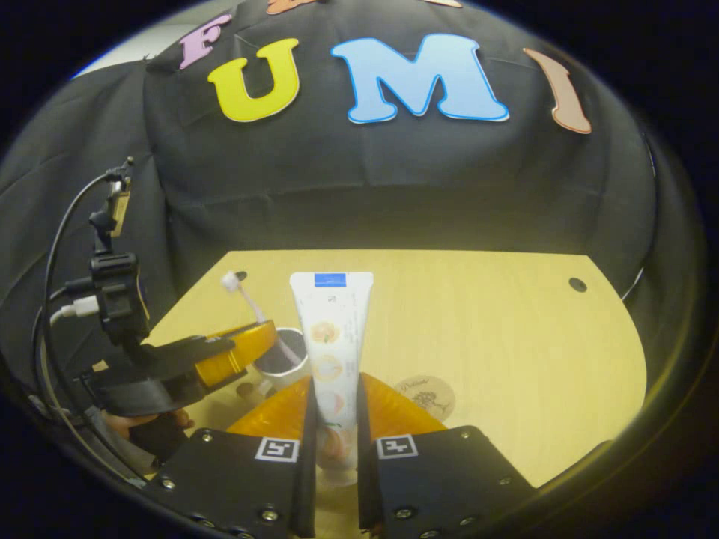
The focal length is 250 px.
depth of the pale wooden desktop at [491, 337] approx. 32.4 centimeters
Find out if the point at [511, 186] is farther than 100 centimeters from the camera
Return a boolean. false
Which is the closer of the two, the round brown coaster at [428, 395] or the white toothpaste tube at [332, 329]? the white toothpaste tube
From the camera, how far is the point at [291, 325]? approx. 39.5 centimeters
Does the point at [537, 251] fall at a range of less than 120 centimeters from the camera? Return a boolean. true
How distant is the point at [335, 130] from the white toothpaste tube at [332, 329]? approx. 57.5 centimeters
